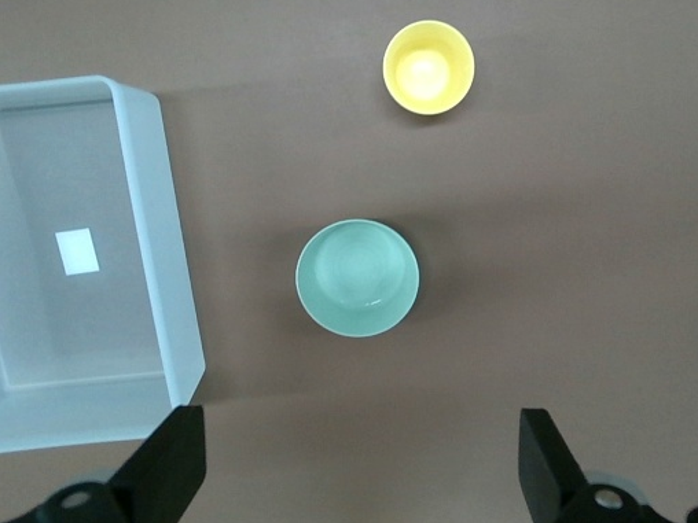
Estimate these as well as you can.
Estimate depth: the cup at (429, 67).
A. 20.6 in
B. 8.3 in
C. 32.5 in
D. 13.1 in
A
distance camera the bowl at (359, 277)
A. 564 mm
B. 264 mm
A
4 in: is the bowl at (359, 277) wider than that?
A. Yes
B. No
A
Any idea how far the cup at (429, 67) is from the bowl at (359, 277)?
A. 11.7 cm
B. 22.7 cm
B
